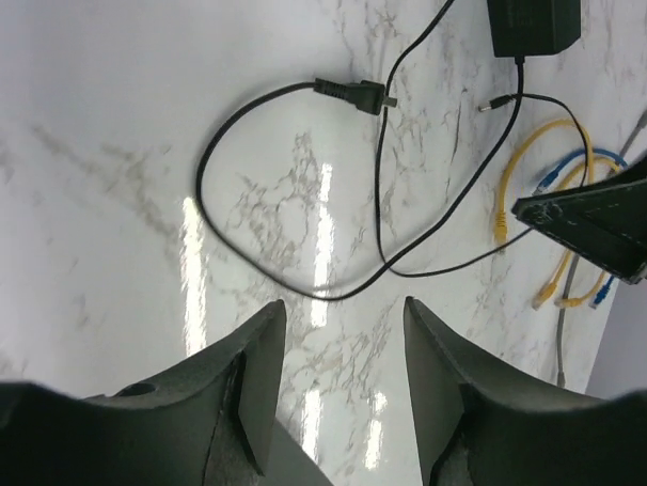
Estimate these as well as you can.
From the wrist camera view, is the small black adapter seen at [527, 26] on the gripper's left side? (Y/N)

N.

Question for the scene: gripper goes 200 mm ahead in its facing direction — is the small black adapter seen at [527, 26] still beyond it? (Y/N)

Y.

